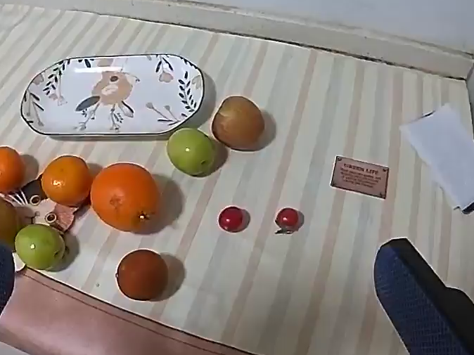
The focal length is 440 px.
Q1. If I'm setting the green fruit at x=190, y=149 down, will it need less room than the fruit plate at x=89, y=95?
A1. yes

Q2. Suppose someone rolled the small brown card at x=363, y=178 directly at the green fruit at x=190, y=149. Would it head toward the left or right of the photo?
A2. left

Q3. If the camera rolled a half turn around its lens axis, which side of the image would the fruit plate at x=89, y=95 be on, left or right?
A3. right

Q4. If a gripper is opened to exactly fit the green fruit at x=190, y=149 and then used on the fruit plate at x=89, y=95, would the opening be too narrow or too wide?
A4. too narrow

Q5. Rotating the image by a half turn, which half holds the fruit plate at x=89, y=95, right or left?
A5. right

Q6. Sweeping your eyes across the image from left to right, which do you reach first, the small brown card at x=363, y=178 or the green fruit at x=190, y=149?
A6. the green fruit

